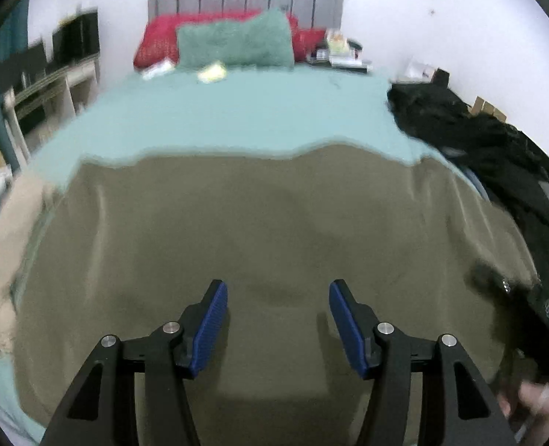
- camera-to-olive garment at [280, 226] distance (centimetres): 18.6
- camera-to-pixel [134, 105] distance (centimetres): 57.5
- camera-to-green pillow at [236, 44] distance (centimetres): 84.8
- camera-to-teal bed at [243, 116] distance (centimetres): 47.4
